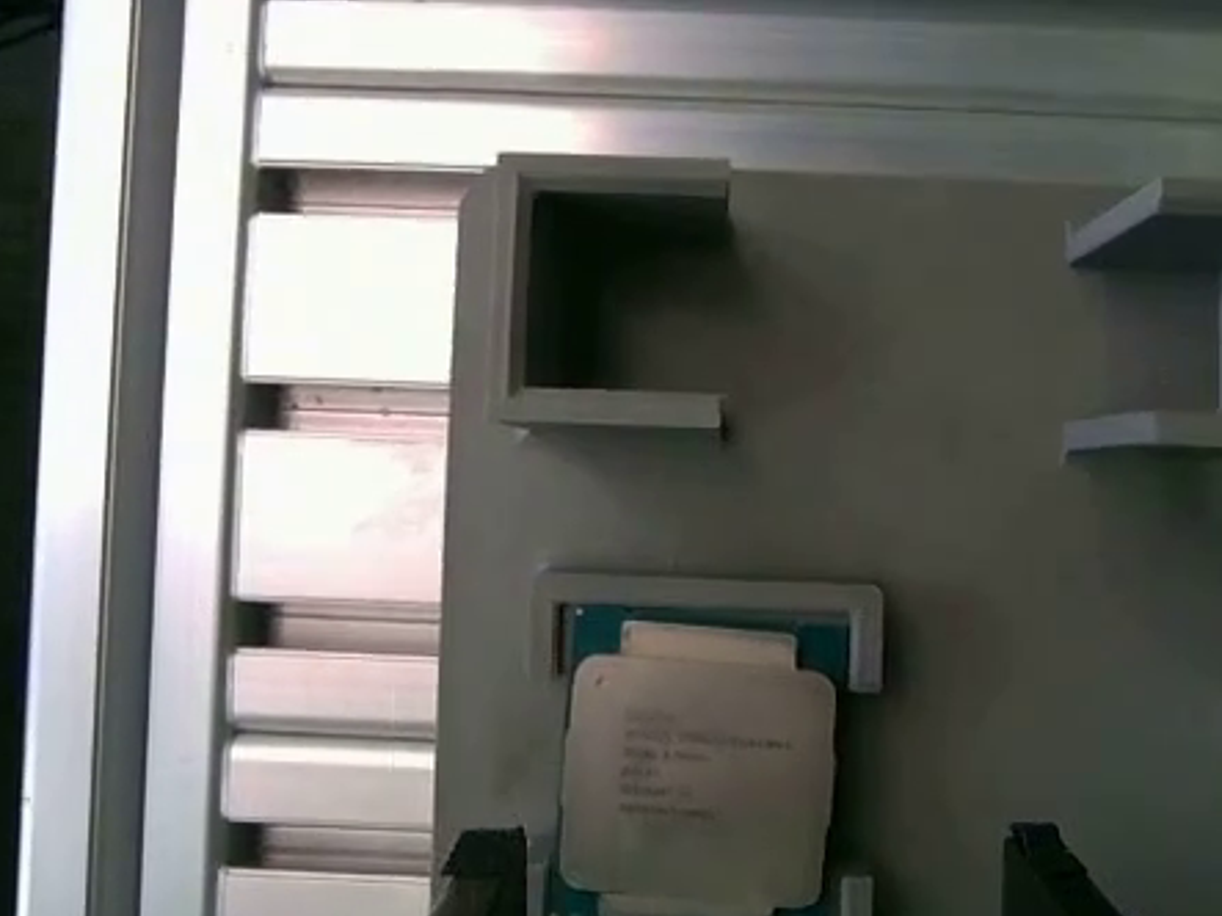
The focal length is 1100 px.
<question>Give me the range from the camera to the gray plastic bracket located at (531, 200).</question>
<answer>15.6 cm</answer>
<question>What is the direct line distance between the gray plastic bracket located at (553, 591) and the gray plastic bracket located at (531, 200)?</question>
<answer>6.4 cm</answer>
